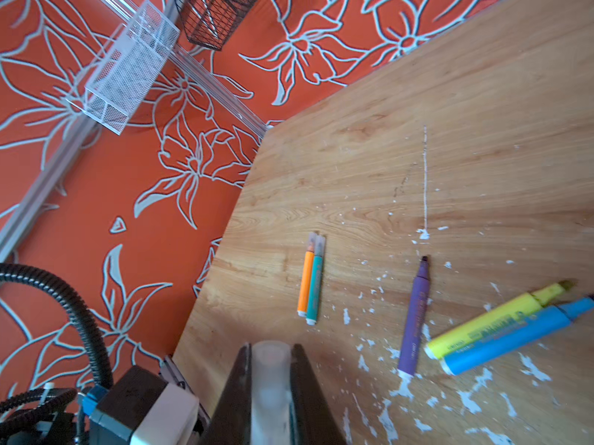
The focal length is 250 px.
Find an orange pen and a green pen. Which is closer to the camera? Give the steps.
Orange pen: at (313, 235), depth ≈ 44.5 cm
Green pen: at (315, 283), depth ≈ 38.9 cm
Compare the depths: 38.9 < 44.5
Closer: green pen
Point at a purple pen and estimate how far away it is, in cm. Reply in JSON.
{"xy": [419, 292], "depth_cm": 27.1}
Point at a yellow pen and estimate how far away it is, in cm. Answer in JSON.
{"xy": [528, 303], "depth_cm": 20.5}
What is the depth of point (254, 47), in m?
0.642
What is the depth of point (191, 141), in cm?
76.3
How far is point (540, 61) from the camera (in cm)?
29.6
